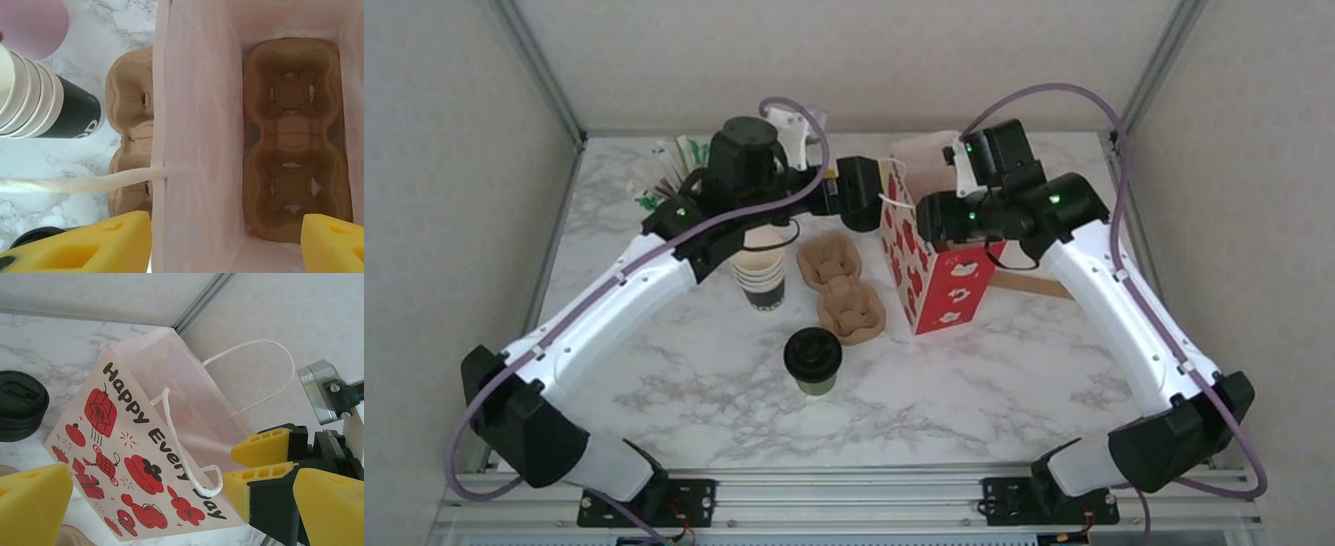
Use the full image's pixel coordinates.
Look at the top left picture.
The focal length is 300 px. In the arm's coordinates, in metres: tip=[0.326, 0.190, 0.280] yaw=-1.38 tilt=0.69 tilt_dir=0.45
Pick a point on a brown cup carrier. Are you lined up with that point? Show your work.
Brown cup carrier: pixel (294, 140)
Where the gripper would land, going straight down: (274, 196)
Gap right in the picture ≈ 0.024 m
Gap up in the picture ≈ 0.057 m
Picture right, in the arm's axes = (cos(yaw), sin(yaw)) = (cos(-1.38), sin(-1.38)) = (0.190, -0.982)
Picture up, in the arm's axes = (-sin(yaw), cos(yaw)) = (0.982, 0.190)
Move = gap right × picture right + gap up × picture up = 0.024 × (0.190, -0.982) + 0.057 × (0.982, 0.190) = (0.061, -0.013) m
Target = tip + move = (0.326, 0.190) + (0.061, -0.013) = (0.387, 0.177) m
Length of the move = √(0.061² + (-0.013)²) = 0.062 m
Lined up (within 0.02 m)? 0.062 ≥ 0.02, so no
